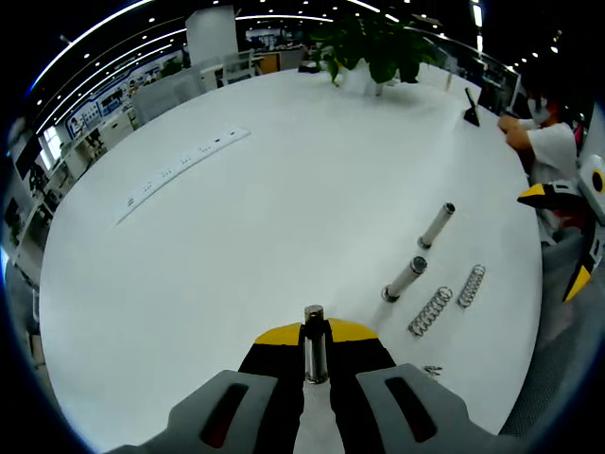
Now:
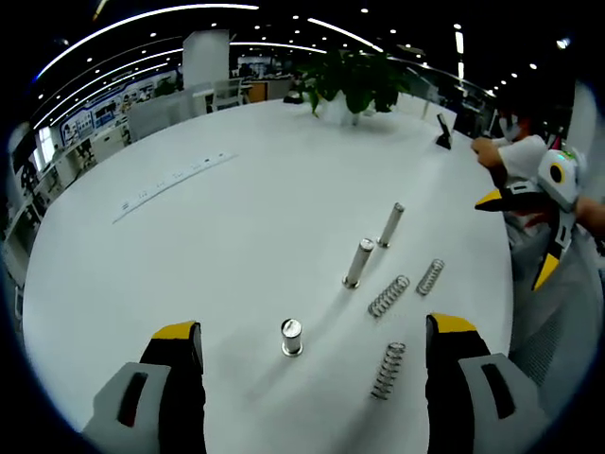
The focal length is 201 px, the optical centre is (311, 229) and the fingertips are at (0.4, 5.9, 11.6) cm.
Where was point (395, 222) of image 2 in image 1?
[442, 223]
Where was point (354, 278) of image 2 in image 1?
[395, 292]
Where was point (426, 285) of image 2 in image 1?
[468, 295]
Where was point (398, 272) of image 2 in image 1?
[440, 282]
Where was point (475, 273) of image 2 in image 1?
[512, 280]
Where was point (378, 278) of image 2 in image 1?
[419, 288]
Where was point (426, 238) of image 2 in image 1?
[467, 237]
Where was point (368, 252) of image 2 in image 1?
[418, 273]
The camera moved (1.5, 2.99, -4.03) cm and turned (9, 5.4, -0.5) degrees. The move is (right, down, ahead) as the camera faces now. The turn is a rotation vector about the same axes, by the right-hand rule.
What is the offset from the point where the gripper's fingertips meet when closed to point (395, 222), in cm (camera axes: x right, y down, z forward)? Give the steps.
Same point in image 1: (442, 223)
Lens distortion: significant, but it mostly cancels in the depth
Corrected for the turn = (442, 223) rotated by (-9, -5.4, 0.5) degrees = (417, 255)
Shift in y = 255 - 222 = 33 px
Pixels from centre = 255 - 229 = 26 px
Depth = (focal length * move down - pixels from centre * move ahead) / shift = (201 * 2.99 - 26 * (-4.03)) / 33 = (600.99 - (-104.78)) / 33 = 705.77 / 33 = 21.4 cm
Right of the camera ~ 9.5 cm
Down from the camera ~ -0.7 cm
From the fingertips = (right, down, depth) - fingertips = (9.5, -0.7, 21.4) - (0.4, 5.9, 11.6) = (9.1, -6.6, 9.8) cm
Between the fingers? no
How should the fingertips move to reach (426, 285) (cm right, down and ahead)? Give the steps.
Same point in image 1: (468, 295)
Lens distortion: too large to triangulate
Estimated depth ~ 18.9 cm
Right of the camera ~ 12.7 cm
Down from the camera ~ 6.2 cm
From the fingertips = (right, down, depth) - fingertips = (12.7, 6.2, 18.9) - (0.4, 5.9, 11.6) = (12.3, 0.3, 7.3) cm
Between the fingers? no
